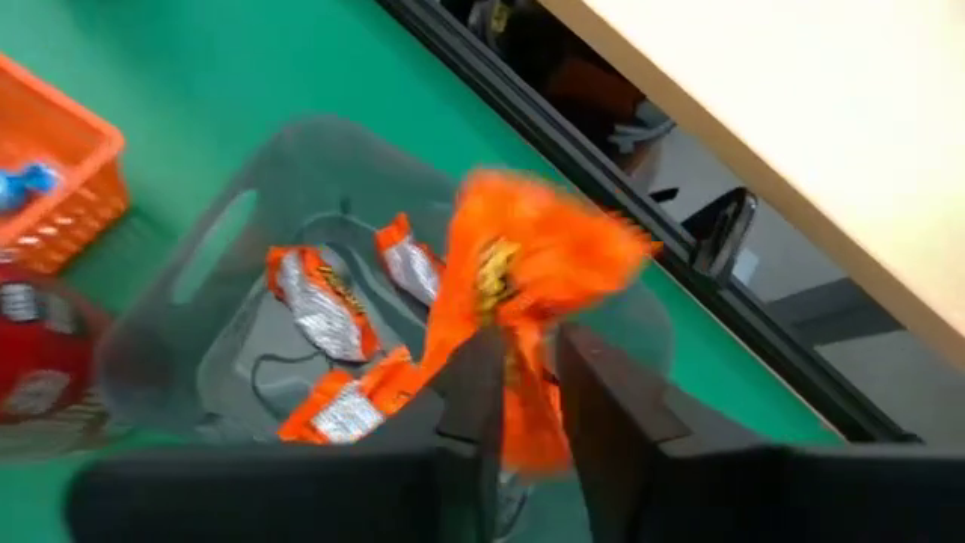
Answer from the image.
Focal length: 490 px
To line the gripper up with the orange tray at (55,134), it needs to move 210 mm to the left.
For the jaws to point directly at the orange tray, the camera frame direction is up.
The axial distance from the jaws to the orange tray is 141 mm.
